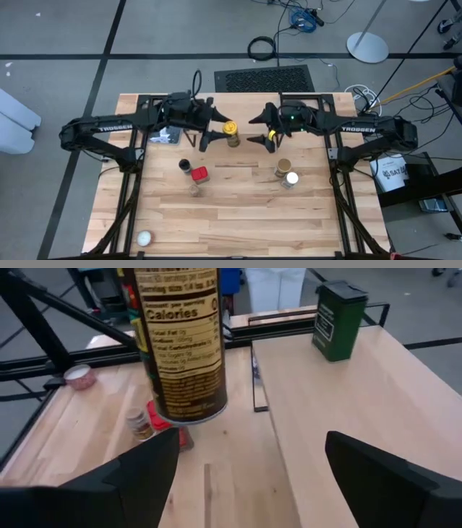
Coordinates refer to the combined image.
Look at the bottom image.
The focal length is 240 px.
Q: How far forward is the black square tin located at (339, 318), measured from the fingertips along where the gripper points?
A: 18.0 centimetres.
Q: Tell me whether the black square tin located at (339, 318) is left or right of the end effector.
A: Right.
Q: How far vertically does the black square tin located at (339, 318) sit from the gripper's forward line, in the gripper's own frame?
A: Up 4.9 centimetres.
